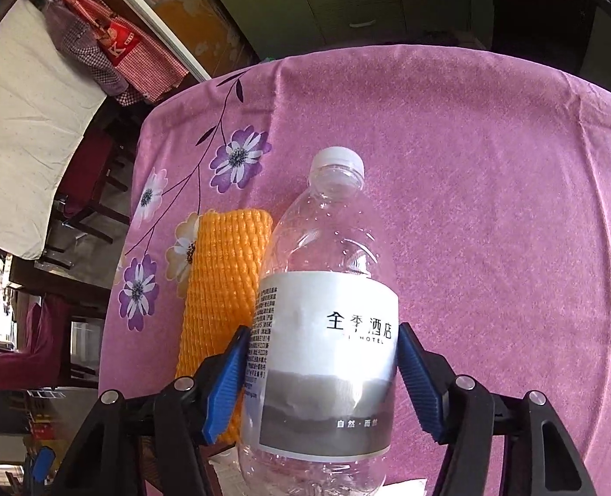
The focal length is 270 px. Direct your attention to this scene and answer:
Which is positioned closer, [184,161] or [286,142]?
[286,142]

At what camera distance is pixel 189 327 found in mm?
150

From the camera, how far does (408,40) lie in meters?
1.09

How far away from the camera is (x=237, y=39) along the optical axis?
111.8cm

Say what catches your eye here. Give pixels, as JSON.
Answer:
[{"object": "clear plastic bottle", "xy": [326, 326]}, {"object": "orange foam net sleeve", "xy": [218, 291]}]

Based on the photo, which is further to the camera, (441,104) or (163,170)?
(163,170)

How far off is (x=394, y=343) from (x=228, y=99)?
25.4 centimetres

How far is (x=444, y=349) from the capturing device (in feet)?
0.40

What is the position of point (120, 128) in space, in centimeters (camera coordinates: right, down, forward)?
(-126.6, -83.1, 138.2)

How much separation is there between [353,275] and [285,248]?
0.109ft

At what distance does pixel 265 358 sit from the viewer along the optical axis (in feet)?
0.30

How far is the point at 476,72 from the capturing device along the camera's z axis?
14.3 centimetres

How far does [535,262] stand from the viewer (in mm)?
113

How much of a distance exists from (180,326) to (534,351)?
240 mm

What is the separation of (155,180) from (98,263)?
2001mm

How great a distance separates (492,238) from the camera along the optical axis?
0.13m

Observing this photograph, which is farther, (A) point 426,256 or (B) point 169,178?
(B) point 169,178

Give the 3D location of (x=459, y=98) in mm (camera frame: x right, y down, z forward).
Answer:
(112, -115, 156)
